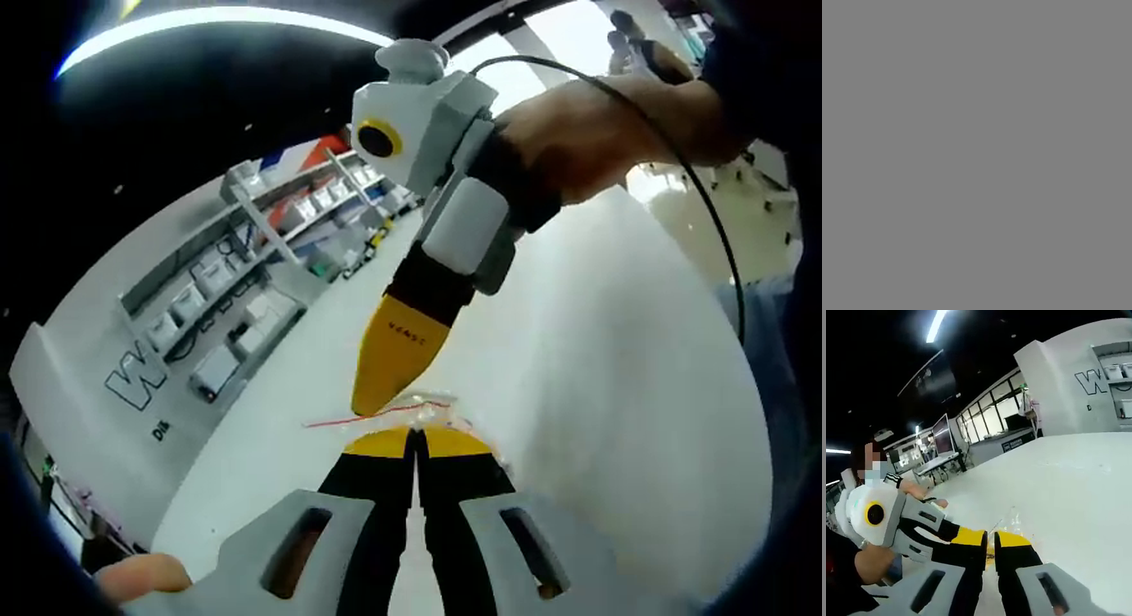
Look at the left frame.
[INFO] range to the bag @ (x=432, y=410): 0.24 metres
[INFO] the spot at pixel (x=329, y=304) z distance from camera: 1.00 metres
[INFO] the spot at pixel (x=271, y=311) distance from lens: 2.26 metres
